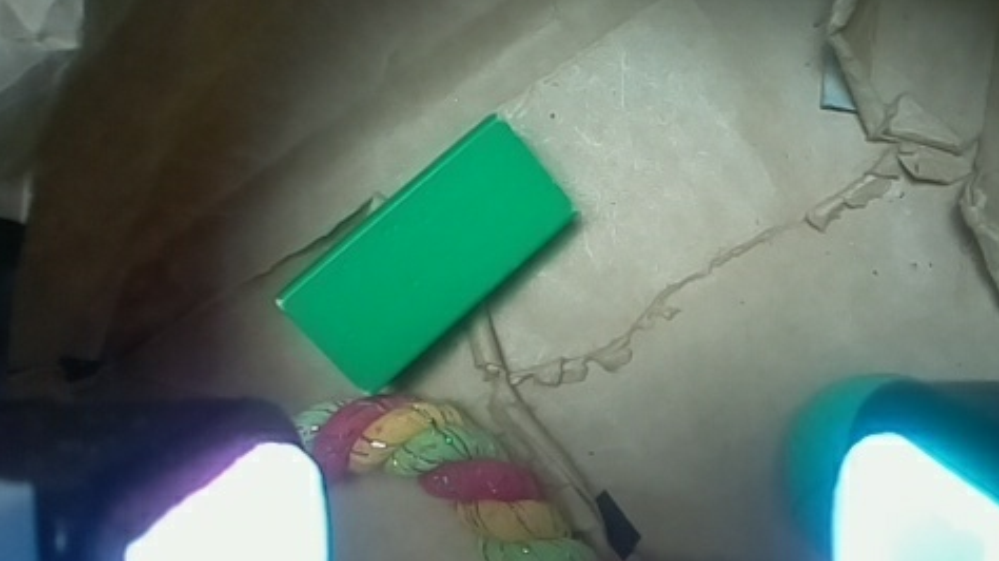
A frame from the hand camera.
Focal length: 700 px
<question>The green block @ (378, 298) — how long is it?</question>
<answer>2.5in end to end.</answer>
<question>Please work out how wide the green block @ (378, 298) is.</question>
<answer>1.2in or so.</answer>
